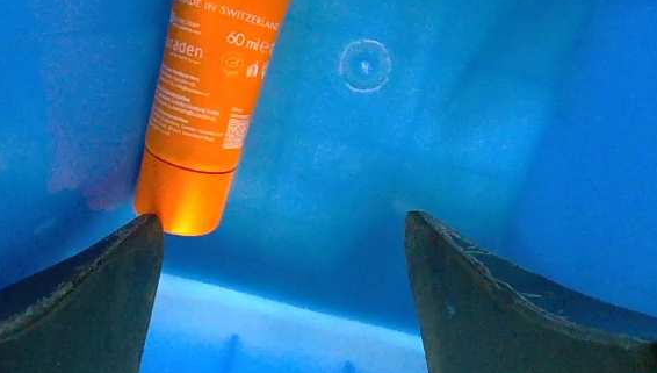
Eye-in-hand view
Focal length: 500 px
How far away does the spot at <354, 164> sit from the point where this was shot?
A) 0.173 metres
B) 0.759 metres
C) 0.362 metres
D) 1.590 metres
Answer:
A
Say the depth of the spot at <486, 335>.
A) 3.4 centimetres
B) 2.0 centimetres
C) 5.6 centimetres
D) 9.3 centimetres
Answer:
D
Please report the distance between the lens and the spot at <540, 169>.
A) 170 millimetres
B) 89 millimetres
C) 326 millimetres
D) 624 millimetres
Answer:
A
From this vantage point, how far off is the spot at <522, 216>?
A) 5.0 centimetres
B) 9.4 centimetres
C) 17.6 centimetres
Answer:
C
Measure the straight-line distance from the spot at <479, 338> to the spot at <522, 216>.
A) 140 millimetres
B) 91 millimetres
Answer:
B
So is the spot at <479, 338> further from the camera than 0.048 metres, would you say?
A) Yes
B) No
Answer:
A
